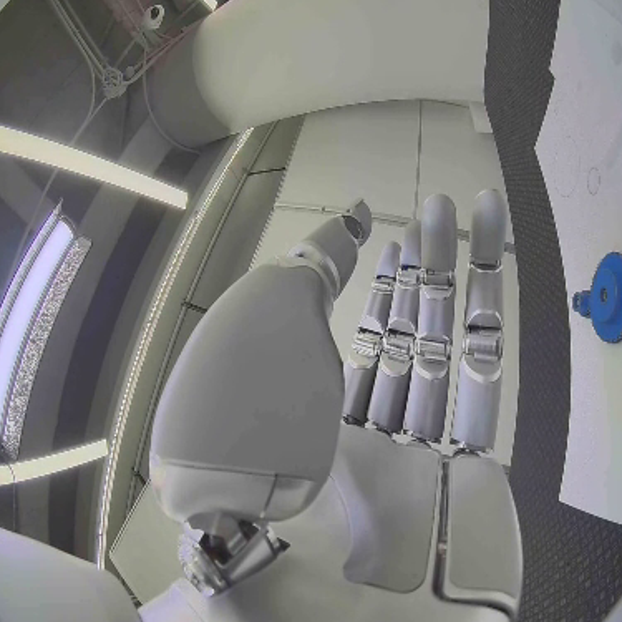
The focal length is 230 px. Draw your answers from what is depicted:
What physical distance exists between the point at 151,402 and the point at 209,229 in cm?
123.8

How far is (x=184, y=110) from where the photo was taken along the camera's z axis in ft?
3.92

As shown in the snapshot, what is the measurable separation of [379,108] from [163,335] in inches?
82.24

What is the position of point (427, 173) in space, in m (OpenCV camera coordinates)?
(0.645, -0.611, 1.049)

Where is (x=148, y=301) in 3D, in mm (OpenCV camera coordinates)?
(-1057, -38, 1243)

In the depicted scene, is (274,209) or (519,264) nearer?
(519,264)

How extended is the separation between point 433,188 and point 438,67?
1.647 ft

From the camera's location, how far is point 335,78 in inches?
35.18

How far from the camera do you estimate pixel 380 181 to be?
114.9cm

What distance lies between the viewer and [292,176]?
4.660 ft

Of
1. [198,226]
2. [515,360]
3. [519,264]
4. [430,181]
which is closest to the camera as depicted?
[519,264]

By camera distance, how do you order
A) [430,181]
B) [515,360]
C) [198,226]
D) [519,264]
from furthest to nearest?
[198,226]
[430,181]
[515,360]
[519,264]

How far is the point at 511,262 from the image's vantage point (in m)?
0.76

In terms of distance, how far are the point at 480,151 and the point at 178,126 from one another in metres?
2.08

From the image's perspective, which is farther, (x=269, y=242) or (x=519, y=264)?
(x=269, y=242)

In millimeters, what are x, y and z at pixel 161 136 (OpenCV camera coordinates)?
(-1249, -1119, 1389)

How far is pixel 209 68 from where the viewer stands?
93.2 centimetres

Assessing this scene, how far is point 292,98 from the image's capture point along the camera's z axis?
1.05 metres

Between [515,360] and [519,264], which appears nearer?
[519,264]

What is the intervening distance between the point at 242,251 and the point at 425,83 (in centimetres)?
145.0

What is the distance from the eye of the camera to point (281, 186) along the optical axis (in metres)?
1.44

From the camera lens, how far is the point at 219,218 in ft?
5.88

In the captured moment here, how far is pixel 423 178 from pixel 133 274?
200.1 centimetres
